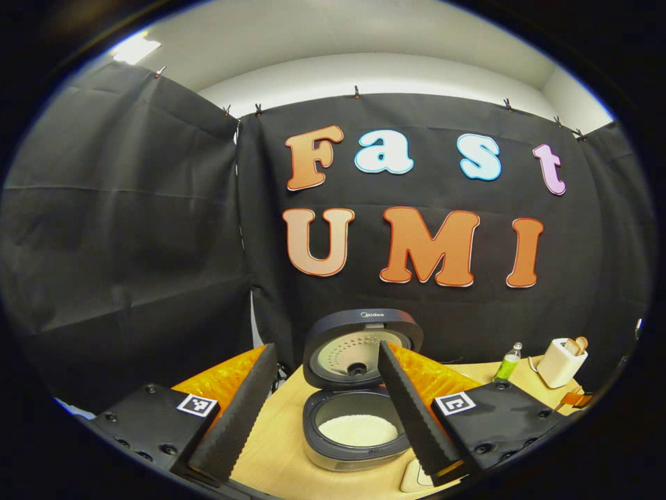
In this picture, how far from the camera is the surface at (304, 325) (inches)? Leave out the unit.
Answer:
40.6
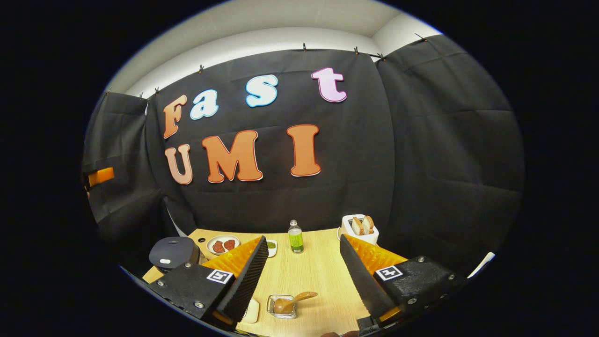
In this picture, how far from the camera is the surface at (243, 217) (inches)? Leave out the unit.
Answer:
34.6
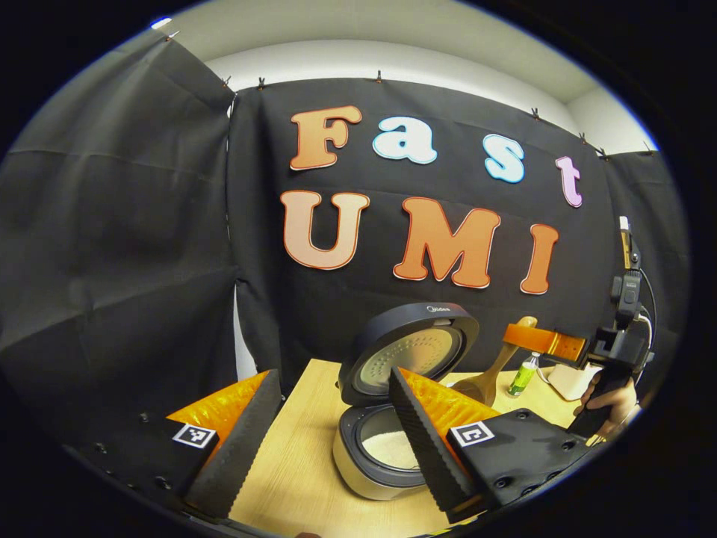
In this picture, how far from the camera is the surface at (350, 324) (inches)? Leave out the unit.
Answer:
34.9
